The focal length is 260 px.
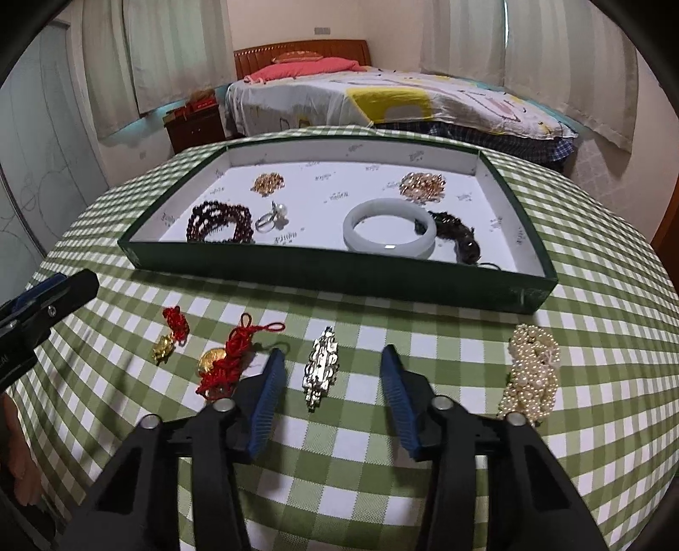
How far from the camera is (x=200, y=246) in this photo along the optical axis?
14.8cm

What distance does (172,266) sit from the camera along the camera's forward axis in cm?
17.7

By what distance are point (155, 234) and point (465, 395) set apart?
284 millimetres

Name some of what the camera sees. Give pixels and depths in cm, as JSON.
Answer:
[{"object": "silver brooch", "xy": [321, 366], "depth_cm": 12.5}, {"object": "pearls", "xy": [530, 373], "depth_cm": 9.7}]

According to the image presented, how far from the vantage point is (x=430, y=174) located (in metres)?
0.223

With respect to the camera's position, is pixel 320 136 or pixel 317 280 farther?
pixel 320 136

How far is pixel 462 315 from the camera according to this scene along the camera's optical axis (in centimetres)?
14.0

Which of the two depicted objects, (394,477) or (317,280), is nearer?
(394,477)

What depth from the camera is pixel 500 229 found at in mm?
188

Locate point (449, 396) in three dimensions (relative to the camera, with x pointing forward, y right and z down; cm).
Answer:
(11.1, 5.8, 5.2)

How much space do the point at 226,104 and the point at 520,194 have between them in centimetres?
243.3

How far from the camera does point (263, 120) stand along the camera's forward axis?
3.108ft

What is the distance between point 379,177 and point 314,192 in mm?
72

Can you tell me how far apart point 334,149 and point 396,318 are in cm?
23.2

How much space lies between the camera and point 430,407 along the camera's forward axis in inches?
2.93

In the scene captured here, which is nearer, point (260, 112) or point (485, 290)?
point (485, 290)

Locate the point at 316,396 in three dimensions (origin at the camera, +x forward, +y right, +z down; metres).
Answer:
(0.116, -0.007, 0.050)

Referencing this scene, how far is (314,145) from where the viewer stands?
27.9 cm
